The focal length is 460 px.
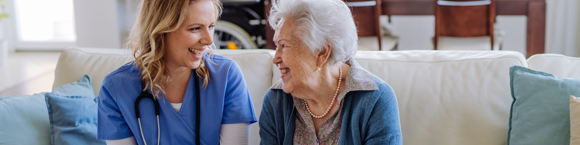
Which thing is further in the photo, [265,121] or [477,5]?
[477,5]

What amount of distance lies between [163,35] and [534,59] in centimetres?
129

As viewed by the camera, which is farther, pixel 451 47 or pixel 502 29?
pixel 502 29

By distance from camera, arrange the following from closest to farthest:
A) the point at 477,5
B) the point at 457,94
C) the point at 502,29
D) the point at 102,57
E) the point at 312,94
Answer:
the point at 312,94, the point at 457,94, the point at 102,57, the point at 477,5, the point at 502,29

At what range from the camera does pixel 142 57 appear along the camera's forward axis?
1401 millimetres

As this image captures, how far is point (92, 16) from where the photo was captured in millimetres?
4617

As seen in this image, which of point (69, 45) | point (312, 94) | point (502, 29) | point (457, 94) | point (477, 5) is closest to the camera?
point (312, 94)

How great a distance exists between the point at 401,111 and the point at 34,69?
4901mm

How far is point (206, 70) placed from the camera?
147 centimetres

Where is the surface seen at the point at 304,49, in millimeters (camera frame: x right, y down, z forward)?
(41, -63, 1271)

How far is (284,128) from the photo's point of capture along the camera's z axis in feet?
4.59

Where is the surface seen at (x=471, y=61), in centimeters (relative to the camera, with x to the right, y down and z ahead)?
(65, -4, 164)

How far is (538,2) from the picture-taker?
3.19 meters

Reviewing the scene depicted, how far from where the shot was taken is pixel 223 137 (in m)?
1.45

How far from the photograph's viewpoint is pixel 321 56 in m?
1.29

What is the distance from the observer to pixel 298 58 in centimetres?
128

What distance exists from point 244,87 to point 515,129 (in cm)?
88

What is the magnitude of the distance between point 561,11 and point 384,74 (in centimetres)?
240

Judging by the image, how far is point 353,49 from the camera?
134 centimetres

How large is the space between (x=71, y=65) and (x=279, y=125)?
1057mm

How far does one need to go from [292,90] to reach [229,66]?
0.91 feet

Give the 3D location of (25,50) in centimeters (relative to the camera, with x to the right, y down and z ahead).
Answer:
(-385, -32, 665)

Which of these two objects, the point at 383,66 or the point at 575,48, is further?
the point at 575,48
